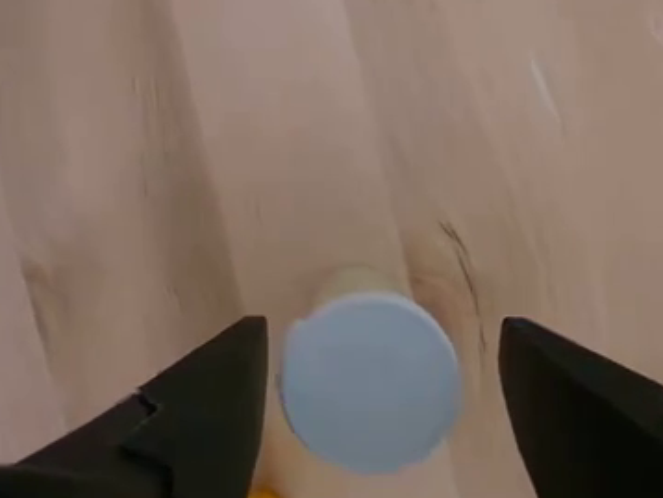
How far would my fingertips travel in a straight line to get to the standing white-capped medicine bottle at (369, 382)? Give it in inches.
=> 1.0 inches
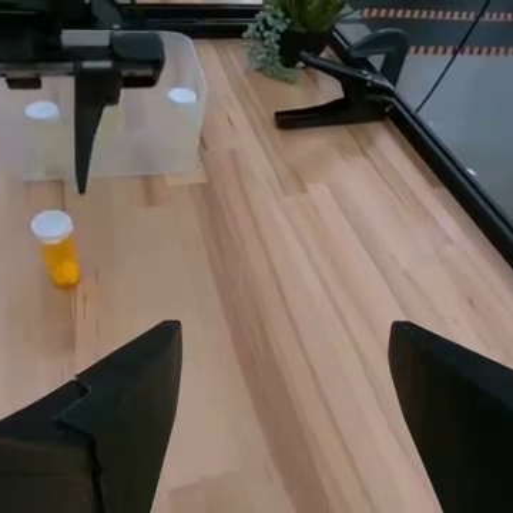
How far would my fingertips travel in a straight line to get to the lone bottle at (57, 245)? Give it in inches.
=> 10.1 inches
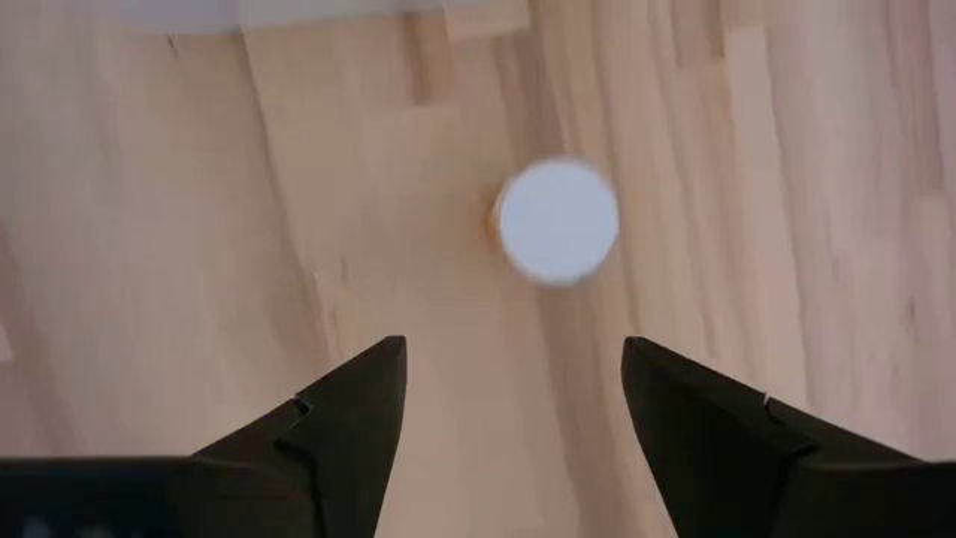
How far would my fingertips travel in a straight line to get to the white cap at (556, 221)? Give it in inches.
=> 3.3 inches
